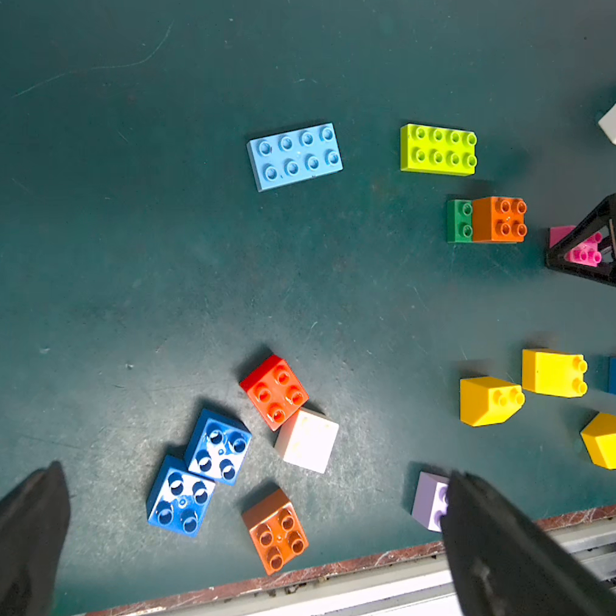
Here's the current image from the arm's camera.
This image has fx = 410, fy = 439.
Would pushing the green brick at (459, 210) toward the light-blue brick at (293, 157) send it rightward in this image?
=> no
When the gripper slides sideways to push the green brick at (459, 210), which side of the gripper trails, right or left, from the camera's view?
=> left
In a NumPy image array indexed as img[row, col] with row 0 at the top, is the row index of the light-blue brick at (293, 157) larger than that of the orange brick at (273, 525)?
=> no
